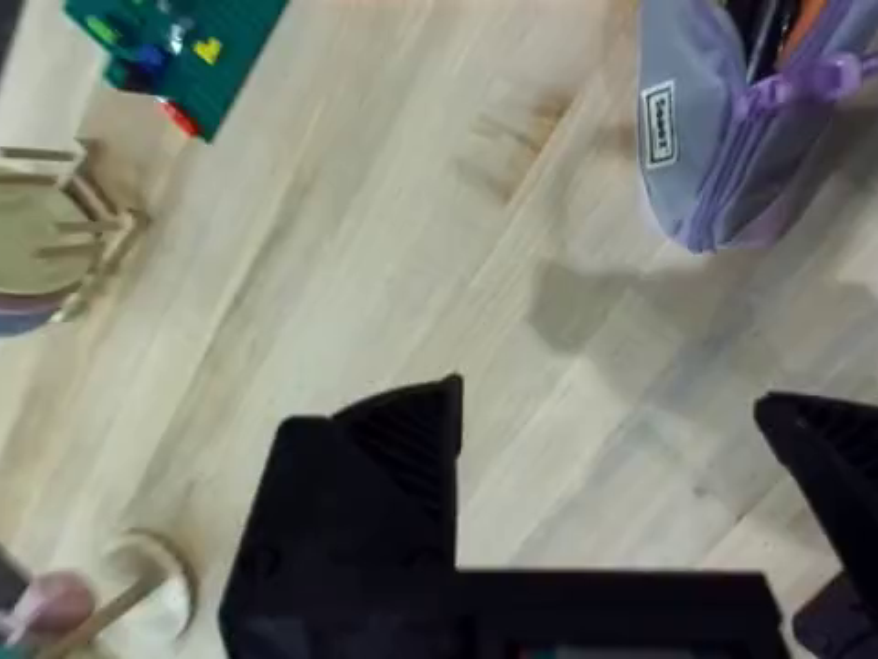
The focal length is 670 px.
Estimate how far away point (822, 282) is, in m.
0.367
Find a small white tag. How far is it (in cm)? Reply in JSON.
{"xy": [661, 149], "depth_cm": 33.2}
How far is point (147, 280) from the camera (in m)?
0.526
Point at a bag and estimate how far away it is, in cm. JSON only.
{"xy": [730, 130], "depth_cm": 28.8}
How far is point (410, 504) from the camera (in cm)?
13.6
